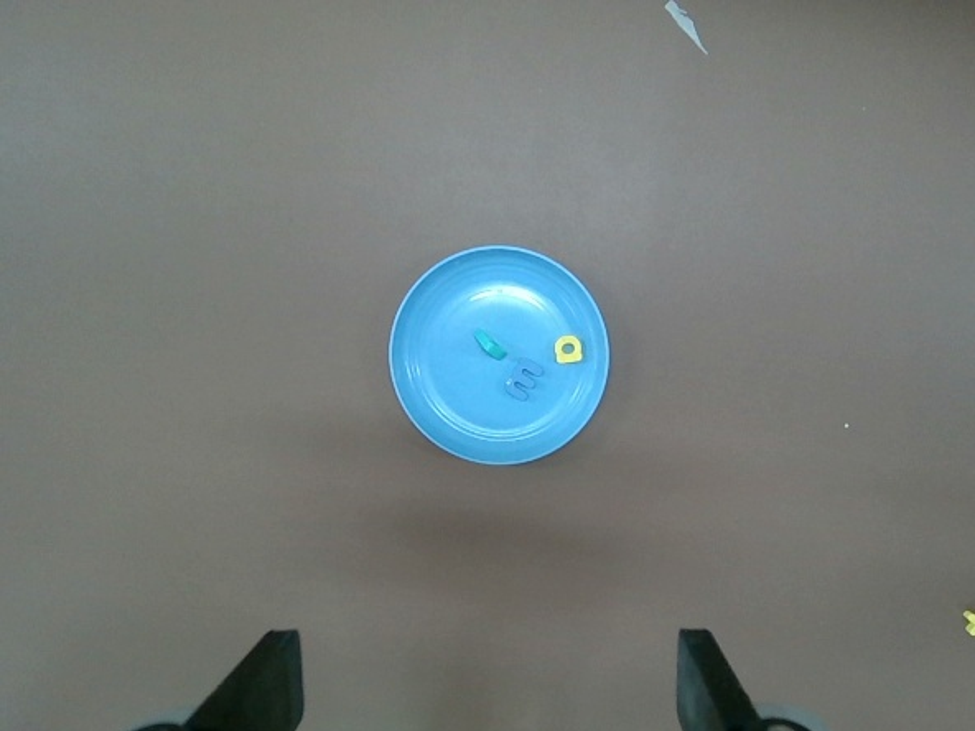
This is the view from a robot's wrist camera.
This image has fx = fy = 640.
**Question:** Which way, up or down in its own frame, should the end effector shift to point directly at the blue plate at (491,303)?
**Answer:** up

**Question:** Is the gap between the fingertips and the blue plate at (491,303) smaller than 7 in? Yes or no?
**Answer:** no

